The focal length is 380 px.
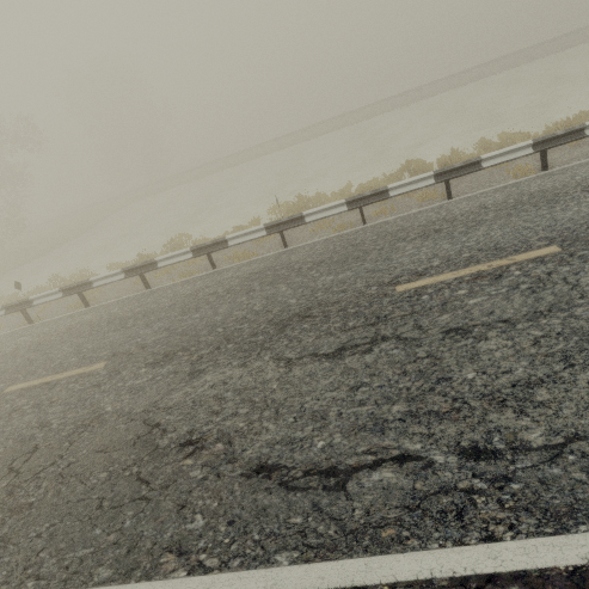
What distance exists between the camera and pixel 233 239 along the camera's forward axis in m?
9.38

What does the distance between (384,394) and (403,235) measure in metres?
4.34

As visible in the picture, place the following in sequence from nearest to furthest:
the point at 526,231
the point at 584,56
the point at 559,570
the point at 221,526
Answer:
the point at 559,570, the point at 221,526, the point at 526,231, the point at 584,56

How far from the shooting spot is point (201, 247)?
31.0ft

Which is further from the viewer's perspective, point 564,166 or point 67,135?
point 67,135

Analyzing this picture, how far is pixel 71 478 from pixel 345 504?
333 centimetres

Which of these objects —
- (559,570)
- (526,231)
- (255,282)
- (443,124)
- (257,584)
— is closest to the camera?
(559,570)

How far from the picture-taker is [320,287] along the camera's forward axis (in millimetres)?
6764

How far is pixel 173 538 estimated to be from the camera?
3512mm

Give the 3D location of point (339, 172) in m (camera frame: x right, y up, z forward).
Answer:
(2.26, 6.26, 19.41)

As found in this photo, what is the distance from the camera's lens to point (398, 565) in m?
2.87

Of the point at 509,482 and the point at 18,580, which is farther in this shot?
the point at 18,580

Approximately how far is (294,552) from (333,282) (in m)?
4.33

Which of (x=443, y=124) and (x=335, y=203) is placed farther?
(x=443, y=124)

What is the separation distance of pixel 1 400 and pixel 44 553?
4169mm

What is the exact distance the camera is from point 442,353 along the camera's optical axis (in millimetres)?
4453

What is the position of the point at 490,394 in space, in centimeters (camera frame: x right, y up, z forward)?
(183, -93, 382)

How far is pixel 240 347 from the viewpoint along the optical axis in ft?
19.1

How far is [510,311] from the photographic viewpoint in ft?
15.5

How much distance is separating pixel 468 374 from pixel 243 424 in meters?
2.48
